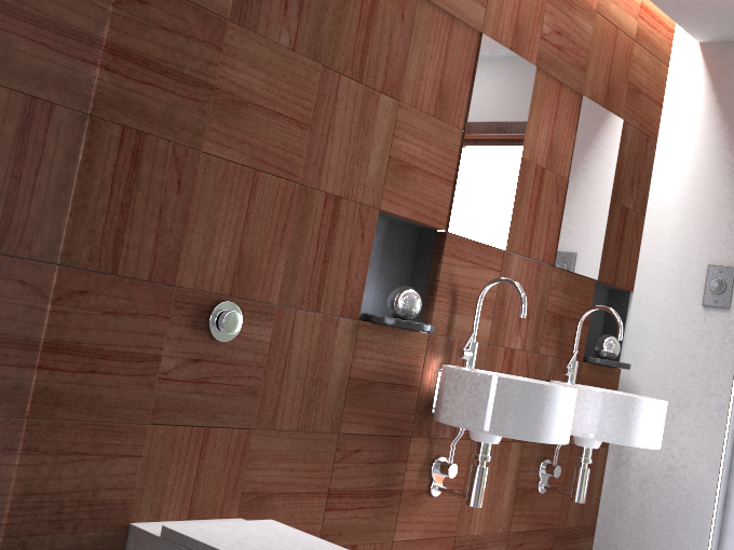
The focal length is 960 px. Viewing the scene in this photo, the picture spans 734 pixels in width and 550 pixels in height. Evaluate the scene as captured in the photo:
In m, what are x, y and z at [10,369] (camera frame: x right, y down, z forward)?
(-0.71, 0.19, 1.96)

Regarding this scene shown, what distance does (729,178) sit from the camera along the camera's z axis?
1069mm

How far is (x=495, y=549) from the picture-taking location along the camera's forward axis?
1199 millimetres

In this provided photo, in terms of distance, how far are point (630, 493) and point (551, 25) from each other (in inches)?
24.4

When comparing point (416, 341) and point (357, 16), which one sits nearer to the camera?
point (416, 341)

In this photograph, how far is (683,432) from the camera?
41.7 inches

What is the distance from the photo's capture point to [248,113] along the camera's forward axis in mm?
1675

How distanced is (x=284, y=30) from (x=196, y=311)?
0.51 meters

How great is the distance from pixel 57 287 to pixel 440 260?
0.99 metres

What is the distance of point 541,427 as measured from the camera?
1.18m

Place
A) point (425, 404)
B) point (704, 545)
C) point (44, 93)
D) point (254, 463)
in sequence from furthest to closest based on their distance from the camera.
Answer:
point (44, 93)
point (254, 463)
point (425, 404)
point (704, 545)

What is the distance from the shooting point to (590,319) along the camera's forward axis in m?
1.16

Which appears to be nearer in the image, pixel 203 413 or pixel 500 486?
pixel 500 486

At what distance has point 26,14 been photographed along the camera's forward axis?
6.27ft

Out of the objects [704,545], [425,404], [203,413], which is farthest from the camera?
[203,413]

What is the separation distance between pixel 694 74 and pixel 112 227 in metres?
1.19

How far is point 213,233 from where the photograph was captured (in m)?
1.69

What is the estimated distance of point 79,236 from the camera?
197cm

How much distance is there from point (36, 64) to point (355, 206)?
2.79 feet

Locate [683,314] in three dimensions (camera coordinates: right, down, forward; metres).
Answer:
(0.36, 0.05, 1.08)

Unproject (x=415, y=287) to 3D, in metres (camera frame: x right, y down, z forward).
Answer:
(0.07, 0.02, 1.36)

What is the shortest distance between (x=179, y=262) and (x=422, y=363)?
0.60m

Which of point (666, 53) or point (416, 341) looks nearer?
point (666, 53)
